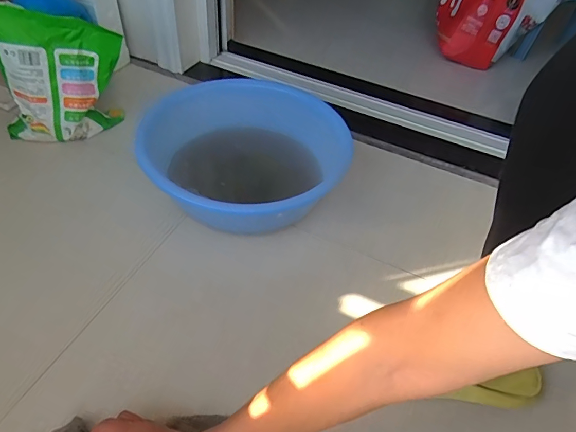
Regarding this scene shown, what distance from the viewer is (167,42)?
3.385 feet

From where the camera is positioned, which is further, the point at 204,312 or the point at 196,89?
the point at 196,89

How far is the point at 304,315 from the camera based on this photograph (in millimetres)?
633

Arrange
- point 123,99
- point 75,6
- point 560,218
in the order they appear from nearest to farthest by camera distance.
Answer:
point 560,218 < point 75,6 < point 123,99

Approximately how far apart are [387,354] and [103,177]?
703 millimetres

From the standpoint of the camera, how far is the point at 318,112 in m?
0.78

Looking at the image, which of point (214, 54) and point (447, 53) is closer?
point (214, 54)

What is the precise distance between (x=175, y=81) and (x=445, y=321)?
3.319 ft

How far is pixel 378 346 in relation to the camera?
299 mm

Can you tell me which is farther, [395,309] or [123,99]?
[123,99]

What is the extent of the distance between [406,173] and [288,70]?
46.9 centimetres

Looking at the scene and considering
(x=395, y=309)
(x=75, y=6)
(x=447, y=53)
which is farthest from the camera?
(x=447, y=53)

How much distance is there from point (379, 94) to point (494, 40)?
1.463 feet

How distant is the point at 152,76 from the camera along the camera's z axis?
43.09 inches

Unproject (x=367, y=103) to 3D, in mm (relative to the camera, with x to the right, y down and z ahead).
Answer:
(208, -292, 1040)

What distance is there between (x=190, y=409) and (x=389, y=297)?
0.35 metres

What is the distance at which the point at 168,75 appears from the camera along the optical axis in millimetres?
1076

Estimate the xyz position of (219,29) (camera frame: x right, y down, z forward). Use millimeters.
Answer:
(-193, -524, 1127)

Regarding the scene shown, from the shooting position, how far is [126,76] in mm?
1112

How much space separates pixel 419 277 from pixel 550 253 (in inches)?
19.52

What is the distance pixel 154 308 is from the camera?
1.970 feet

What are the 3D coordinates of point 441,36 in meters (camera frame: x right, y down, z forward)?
(0.473, -0.554, 1.238)

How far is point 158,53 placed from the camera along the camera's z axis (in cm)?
106.1
